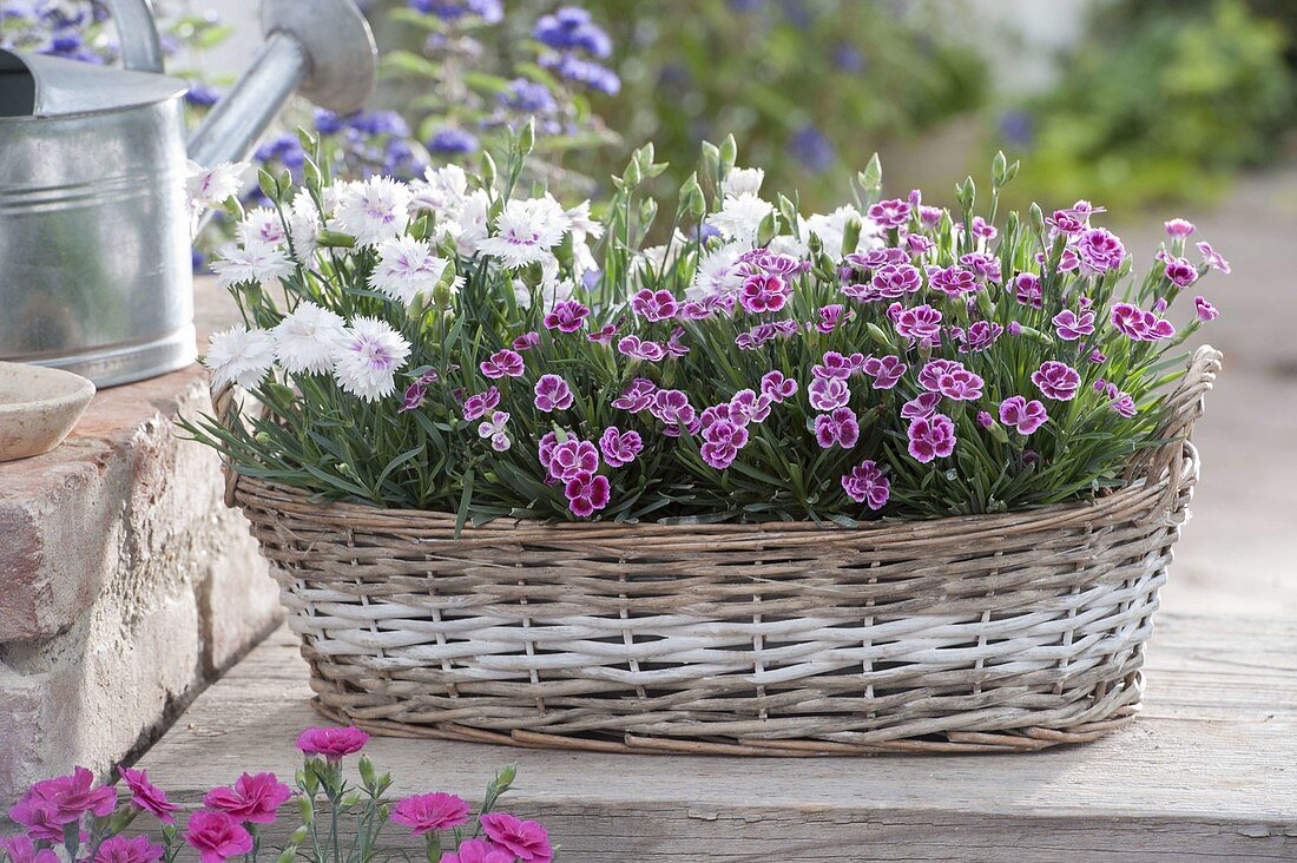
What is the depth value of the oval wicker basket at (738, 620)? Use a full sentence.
The oval wicker basket at (738, 620) lies at roughly 1.076 m from the camera.
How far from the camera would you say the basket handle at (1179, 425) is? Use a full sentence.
From where the picture was taken, the basket handle at (1179, 425) is about 1.065 m away.
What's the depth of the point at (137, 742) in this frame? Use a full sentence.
The distance from the camera to the point at (137, 742) is 1.157 m.
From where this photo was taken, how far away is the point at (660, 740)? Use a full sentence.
The camera depth at the point at (660, 740) is 1.106 m.
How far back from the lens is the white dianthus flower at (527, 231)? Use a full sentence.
In camera coordinates, the white dianthus flower at (527, 231) has a depth of 1.060 m.
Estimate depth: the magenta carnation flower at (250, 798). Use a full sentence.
The distance between the lens and the magenta carnation flower at (250, 798) is 0.987 m.
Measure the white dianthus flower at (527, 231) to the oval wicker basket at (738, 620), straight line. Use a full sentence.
The actual distance between the white dianthus flower at (527, 231) and the oval wicker basket at (738, 620) is close to 0.219 m.
